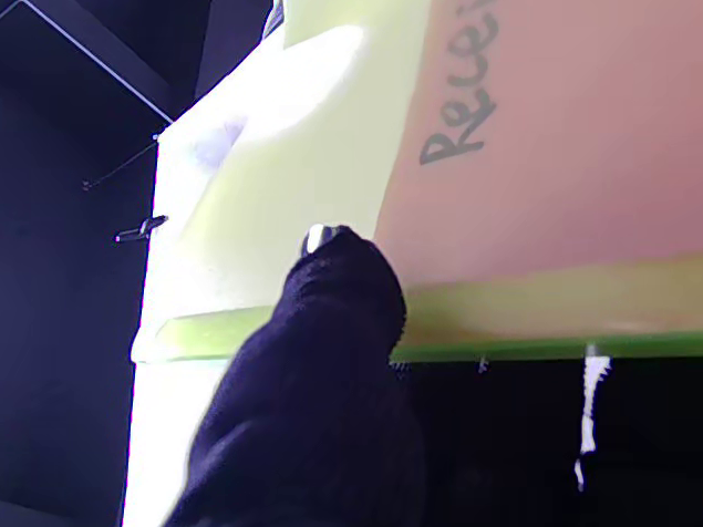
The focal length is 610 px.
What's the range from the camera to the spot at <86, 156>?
approximately 3.62 meters
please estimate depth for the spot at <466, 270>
approximately 0.13 meters
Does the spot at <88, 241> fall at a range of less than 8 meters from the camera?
yes
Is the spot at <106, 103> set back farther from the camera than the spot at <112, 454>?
yes
